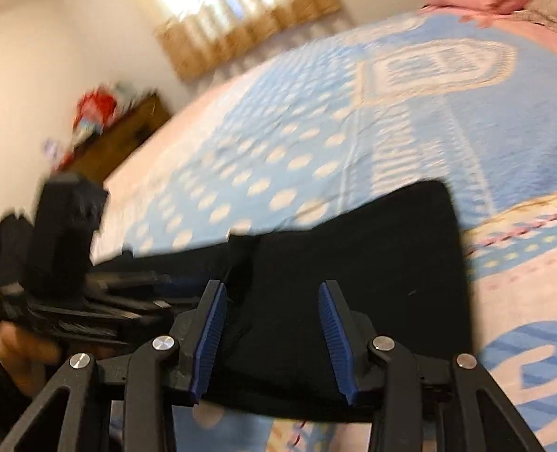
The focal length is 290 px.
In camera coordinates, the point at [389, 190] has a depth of 9.1 in.
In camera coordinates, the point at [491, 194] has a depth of 6.4 in.
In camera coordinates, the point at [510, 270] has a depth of 4.7 in.
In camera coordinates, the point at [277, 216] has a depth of 11.4 in.
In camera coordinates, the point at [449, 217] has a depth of 6.5 in.
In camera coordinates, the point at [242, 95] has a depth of 34.4 in.
